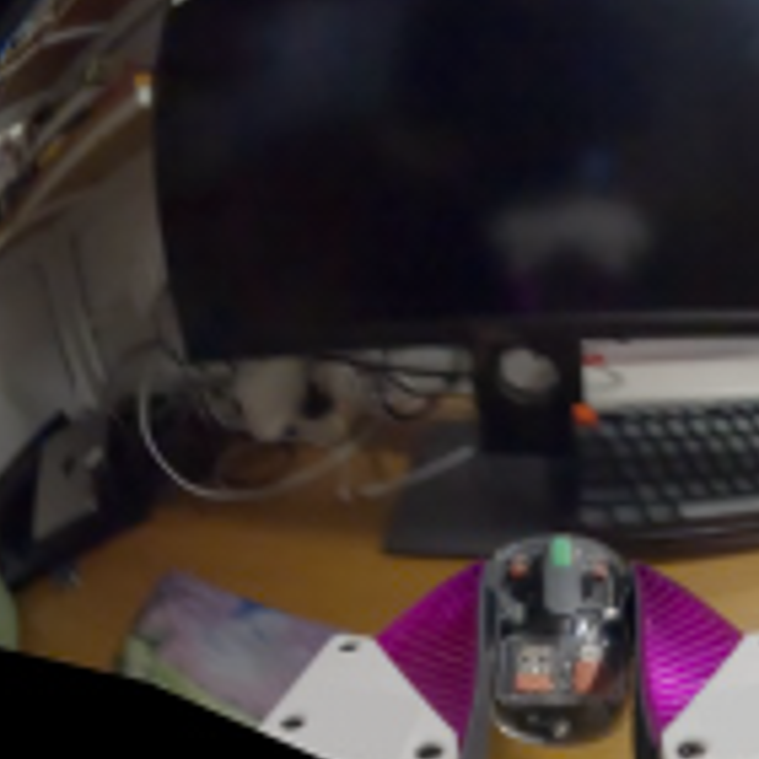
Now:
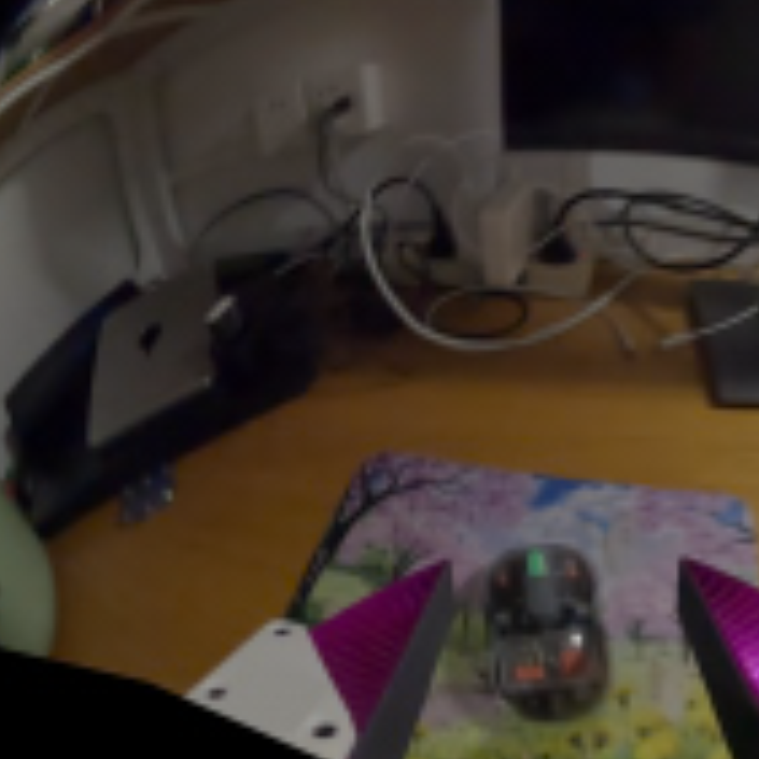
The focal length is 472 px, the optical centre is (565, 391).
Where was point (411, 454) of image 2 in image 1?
[186, 574]
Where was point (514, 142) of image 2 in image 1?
[191, 359]
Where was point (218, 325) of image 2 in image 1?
[94, 469]
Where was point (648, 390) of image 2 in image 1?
[340, 537]
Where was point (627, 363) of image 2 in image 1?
[337, 511]
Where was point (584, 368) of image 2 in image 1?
[304, 515]
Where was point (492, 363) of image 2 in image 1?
[251, 508]
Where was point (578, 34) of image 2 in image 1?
[201, 270]
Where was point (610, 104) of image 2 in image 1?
[229, 324]
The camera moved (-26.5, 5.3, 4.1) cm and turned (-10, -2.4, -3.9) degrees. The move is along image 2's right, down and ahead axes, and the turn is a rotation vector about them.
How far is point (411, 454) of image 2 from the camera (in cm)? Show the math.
In image 1: (186, 574)
Lens distortion: too large to triangulate
Depth by eye ≈ 32.2 cm
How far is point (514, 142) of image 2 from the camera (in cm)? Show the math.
In image 1: (191, 359)
Lens distortion: too large to triangulate
Depth by eye ≈ 26.0 cm
